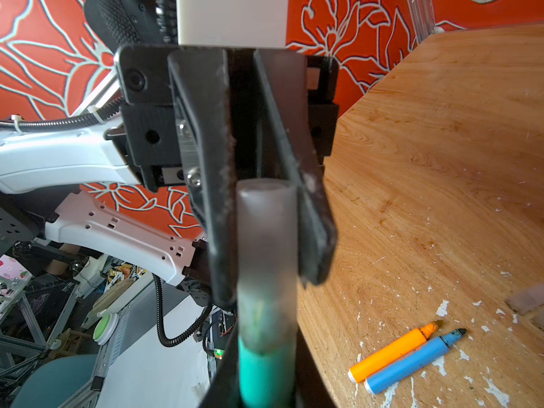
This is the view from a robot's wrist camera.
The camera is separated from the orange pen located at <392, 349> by 277 mm.
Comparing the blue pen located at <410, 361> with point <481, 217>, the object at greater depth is point <481, 217>.
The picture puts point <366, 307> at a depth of 330 mm.
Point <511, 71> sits 404 mm from the camera.
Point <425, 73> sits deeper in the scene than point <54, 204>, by 239 mm.
